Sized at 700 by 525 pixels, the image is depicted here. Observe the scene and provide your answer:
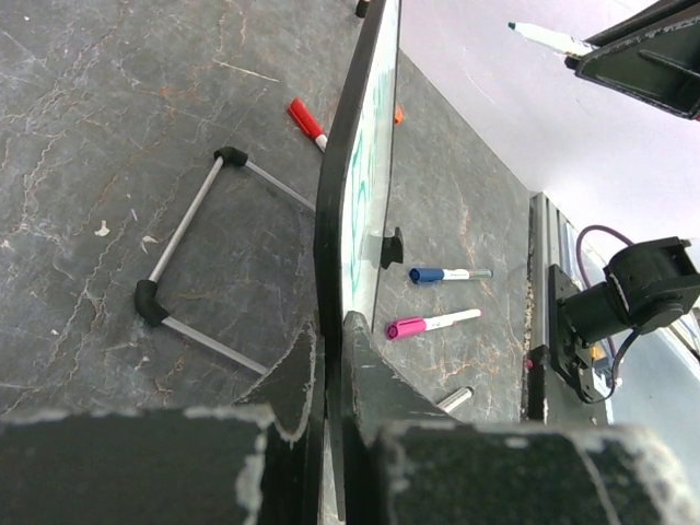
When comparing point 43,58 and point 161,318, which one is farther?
point 43,58

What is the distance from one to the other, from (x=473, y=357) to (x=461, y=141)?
371mm

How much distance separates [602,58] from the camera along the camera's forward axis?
292 millimetres

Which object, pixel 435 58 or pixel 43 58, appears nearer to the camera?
pixel 43 58

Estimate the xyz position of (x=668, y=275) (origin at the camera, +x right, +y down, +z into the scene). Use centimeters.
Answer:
(33.2, 1.3, 49.4)

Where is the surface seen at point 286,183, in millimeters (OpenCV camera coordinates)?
(-51, -63, 378)

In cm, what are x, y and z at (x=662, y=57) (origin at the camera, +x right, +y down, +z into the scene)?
(19.1, -12.6, 29.1)

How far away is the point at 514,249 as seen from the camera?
622mm

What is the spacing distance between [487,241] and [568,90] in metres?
0.31

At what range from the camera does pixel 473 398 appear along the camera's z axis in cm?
39.9

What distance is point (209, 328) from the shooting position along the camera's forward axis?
0.27 metres

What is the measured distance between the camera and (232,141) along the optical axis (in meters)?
0.36

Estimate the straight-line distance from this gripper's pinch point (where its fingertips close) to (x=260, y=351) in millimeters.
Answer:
147

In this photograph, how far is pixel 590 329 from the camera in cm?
56.2

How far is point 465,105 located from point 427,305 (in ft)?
1.52

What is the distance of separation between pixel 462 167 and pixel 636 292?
262 millimetres

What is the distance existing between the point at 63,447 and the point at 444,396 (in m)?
0.37

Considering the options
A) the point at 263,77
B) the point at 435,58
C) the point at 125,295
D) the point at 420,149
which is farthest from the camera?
the point at 435,58

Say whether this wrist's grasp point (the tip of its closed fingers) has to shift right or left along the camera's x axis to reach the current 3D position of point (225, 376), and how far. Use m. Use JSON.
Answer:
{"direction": "left", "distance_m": 0.064}

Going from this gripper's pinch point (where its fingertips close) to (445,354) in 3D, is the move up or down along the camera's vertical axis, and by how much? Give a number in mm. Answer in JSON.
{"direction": "down", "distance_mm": 60}

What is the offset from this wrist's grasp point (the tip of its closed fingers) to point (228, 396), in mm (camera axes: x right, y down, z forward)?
(-62, 54, 106)

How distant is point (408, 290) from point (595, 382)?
11.77 inches

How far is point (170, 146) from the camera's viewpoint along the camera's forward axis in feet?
1.04

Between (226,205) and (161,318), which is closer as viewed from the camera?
(161,318)

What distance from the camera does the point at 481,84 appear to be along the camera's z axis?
29.17 inches

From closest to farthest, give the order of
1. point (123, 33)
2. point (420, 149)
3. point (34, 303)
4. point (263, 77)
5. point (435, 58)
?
point (34, 303) < point (123, 33) < point (263, 77) < point (420, 149) < point (435, 58)

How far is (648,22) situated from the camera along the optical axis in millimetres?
293
